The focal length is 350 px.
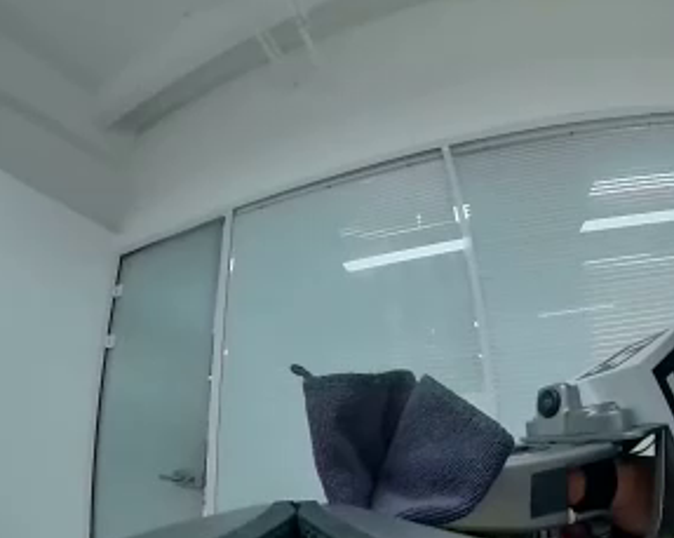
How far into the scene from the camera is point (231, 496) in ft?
4.11

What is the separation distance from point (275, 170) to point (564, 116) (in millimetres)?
1397

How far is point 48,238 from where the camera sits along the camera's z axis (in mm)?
1706

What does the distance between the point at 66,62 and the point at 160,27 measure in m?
0.73

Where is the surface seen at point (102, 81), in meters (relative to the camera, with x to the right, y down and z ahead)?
(-1.662, -1.458, 2.192)

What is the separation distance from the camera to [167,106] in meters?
2.59

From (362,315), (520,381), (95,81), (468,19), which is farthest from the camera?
(95,81)

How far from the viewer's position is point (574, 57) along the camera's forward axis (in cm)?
152.3

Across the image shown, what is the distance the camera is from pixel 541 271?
1207mm

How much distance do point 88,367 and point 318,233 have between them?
1.58 m

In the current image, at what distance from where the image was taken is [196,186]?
2111 mm

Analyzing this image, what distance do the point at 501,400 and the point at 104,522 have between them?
6.907ft

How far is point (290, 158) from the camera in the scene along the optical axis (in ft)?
6.19

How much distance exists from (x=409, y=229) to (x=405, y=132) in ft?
1.74

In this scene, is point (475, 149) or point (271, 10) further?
point (271, 10)

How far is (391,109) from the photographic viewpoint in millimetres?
1779

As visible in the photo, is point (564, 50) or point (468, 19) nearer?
point (564, 50)

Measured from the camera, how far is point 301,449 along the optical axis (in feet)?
4.08

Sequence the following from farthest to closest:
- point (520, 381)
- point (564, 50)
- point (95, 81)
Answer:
point (95, 81) > point (564, 50) > point (520, 381)

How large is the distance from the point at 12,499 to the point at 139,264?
156.0cm

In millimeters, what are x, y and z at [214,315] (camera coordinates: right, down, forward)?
(-594, 221, 1647)

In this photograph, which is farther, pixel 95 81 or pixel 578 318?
pixel 95 81

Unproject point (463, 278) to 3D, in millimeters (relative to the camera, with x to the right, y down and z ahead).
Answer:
(469, 28, 1300)
